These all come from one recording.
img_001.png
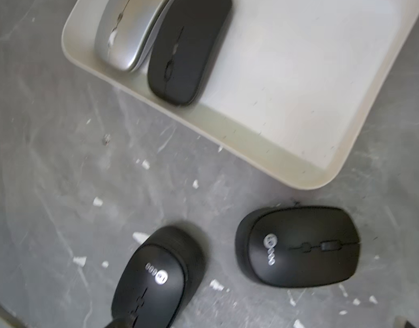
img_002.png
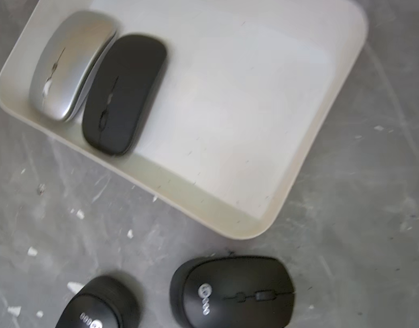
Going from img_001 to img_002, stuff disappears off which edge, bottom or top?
Bottom.
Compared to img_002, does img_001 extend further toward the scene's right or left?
Left.
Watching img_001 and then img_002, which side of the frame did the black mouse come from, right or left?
Right.
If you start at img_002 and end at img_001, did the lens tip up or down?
Down.
